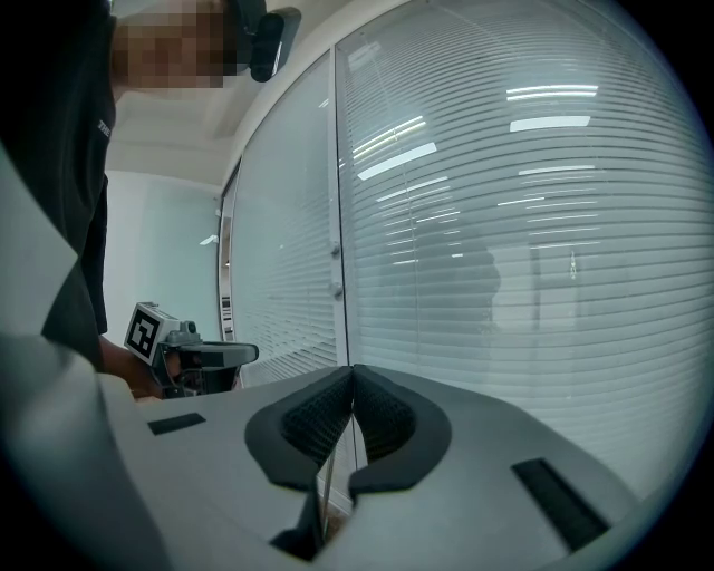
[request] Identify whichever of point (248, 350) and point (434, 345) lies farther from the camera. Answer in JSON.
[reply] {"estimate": "point (434, 345)"}
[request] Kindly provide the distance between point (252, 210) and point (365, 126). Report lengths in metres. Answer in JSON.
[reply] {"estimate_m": 0.737}
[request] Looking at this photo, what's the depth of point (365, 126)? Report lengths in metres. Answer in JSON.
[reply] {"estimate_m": 0.348}
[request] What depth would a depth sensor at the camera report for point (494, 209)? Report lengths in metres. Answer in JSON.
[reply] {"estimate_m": 0.211}
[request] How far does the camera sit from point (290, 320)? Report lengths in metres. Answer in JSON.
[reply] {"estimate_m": 0.555}
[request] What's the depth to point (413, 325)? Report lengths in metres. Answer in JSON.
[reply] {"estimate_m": 0.305}
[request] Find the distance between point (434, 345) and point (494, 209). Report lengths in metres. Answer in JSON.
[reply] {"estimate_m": 0.253}
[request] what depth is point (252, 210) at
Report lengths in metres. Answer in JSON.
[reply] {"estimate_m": 0.792}
